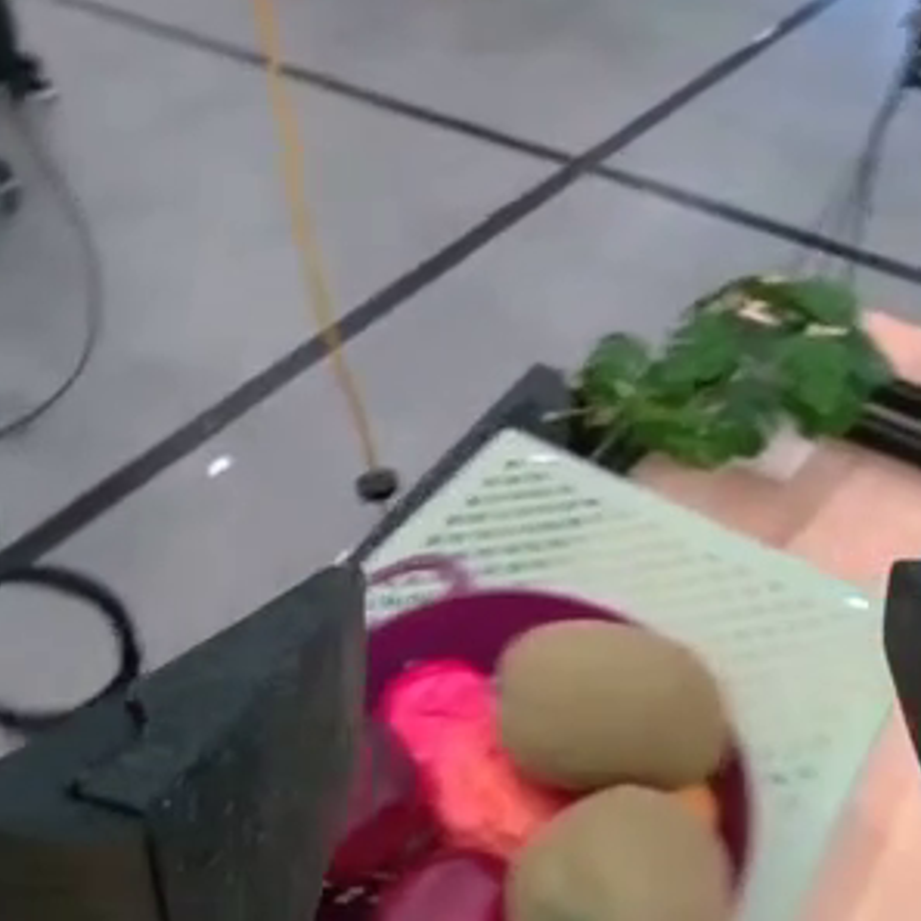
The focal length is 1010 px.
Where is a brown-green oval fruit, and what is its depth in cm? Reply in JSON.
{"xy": [615, 720], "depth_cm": 28.8}
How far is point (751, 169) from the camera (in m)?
2.99
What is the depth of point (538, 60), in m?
3.62
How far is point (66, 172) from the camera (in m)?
2.90
